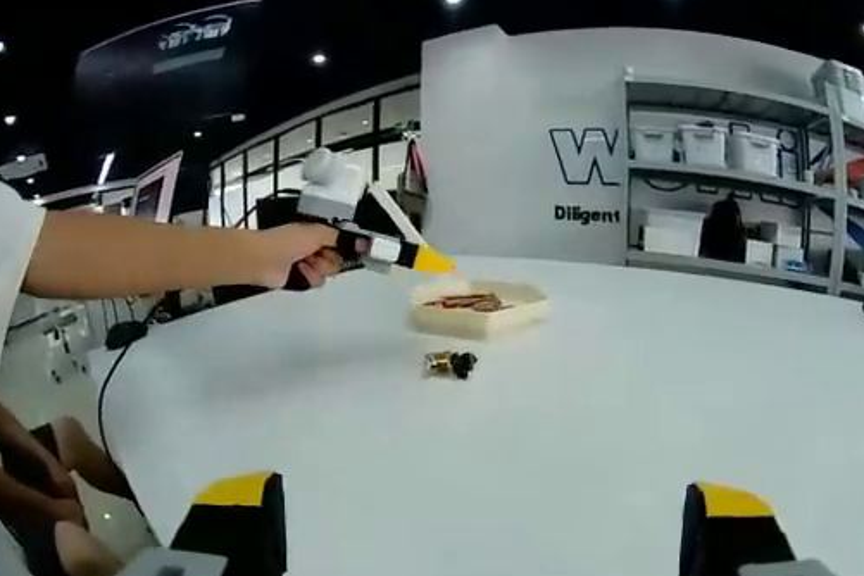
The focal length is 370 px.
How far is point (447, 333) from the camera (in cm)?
46.2
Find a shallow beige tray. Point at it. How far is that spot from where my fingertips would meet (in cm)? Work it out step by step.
Where the fingertips would meet: at (505, 468), depth ≈ 12.8 cm
Shallow beige tray: at (513, 316), depth ≈ 45.5 cm
Forward = object depth - fingertip depth = 45.5 - 12.8 = 32.7 cm
Right of the fingertips ≈ 3.6 cm
Down from the fingertips ≈ -6.0 cm
Total distance = sqrt(forward^2 + right^2 + down^2) = sqrt(32.7^2 + 3.6^2 + (-6.0)^2) = 33.4 cm
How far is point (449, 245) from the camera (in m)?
2.865
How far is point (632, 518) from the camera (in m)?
0.163
